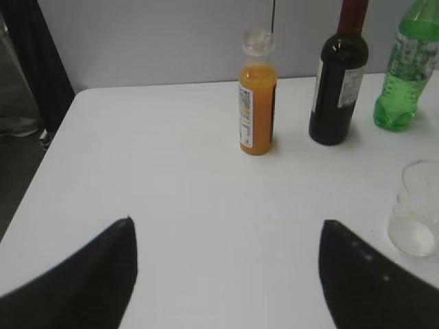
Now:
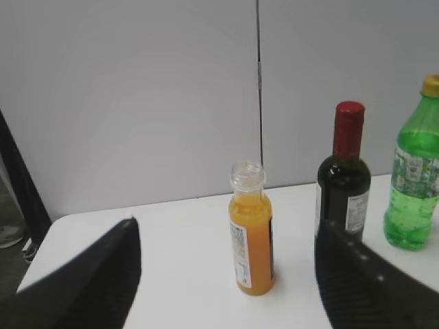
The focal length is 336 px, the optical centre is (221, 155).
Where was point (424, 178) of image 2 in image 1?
[416, 61]
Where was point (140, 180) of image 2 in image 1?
[156, 61]
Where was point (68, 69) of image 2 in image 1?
out of view
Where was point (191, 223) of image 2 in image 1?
[202, 101]
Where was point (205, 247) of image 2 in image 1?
[214, 119]
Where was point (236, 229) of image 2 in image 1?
[244, 92]
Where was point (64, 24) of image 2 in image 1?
out of view
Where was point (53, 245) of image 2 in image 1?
[81, 110]
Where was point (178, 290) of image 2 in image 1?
[190, 148]
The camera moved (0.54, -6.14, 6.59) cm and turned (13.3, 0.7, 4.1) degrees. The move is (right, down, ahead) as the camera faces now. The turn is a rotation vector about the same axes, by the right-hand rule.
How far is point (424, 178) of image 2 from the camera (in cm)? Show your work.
Match in image 1: (416, 61)
Lens distortion: small
Without the rotation = (416, 61) rotated by (-13.3, -0.7, -4.1) degrees = (399, 129)
Parallax in y = 129 - 178 = -49 px
Pixels from centre = 129 - 155 = -26 px
Depth = (focal length × move down - pixels from centre × move ahead) / parallax = (336 × (-6.14) - (-26) × 6.59) / (-49) = (-2063.04 - (-171.34)) / (-49) = -1891.7 / (-49) = 38.6 cm
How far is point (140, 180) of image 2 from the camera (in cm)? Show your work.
Match in image 1: (156, 61)
Lens distortion: small
Without the rotation = (156, 61) rotated by (-13.3, -0.7, -4.1) degrees = (150, 146)
Parallax in y = 146 - 180 = -34 px
Pixels from centre = 146 - 155 = -9 px
Depth = (focal length × move down - pixels from centre × move ahead) / parallax = (336 × (-6.14) - (-9) × 6.59) / (-34) = (-2063.04 - (-59.31)) / (-34) = -2003.73 / (-34) = 58.9 cm
